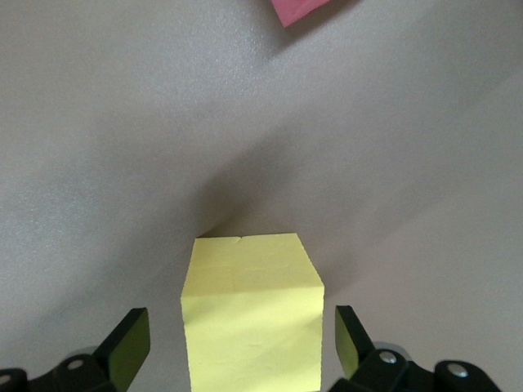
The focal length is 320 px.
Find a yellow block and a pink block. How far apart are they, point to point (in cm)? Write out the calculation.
Yellow block: at (253, 293), depth ≈ 13.9 cm
Pink block: at (297, 12), depth ≈ 14.2 cm
Difference in the image plane ≈ 12.7 cm
Depth difference = 14.2 - 13.9 = 0.3 cm
Straight-line distance = sqrt(difference in the image plane^2 + depth difference^2) = sqrt(12.7^2 + 0.3^2) = 12.7 cm
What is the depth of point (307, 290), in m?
0.141
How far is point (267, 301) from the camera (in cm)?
14.1
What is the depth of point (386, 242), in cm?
20.3
